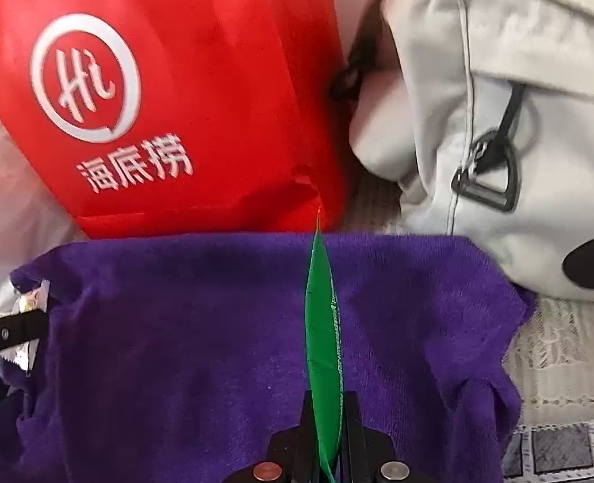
Measured from the camera, point (161, 123) is seventeen centimetres away.
Judging by eye, point (291, 398) is seventeen centimetres from the camera.
The camera sees point (255, 173) at a depth of nineteen centimetres.
Along the camera's viewing axis, point (361, 209) is twenty-five centimetres out.
